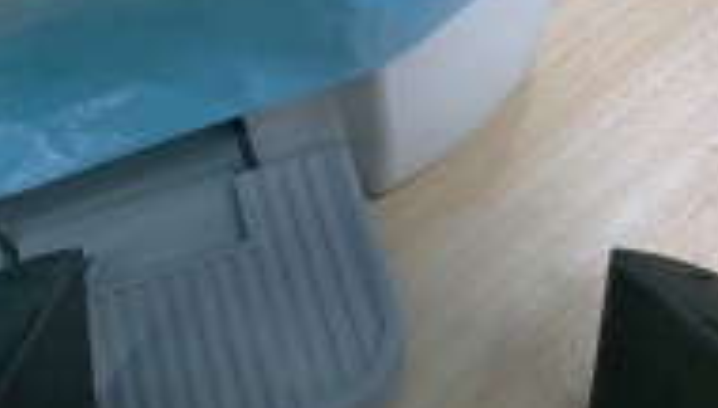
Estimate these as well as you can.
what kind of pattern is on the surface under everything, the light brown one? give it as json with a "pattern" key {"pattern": "wood grain"}
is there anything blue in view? yes, there's a shiny blue sheet-like thing at the top left.
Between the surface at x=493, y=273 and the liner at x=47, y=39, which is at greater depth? The surface at x=493, y=273.
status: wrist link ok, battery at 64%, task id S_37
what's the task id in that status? the task id is S_37.
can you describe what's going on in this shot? a grey plastic piece with a rounded corner and raised ridges sticks out from the base of a pale, curved object on a light wood-look surface. something blue and shiny, like thin plastic, hangs over the top left. two dark gripper fingers show at the lower left and right edges.
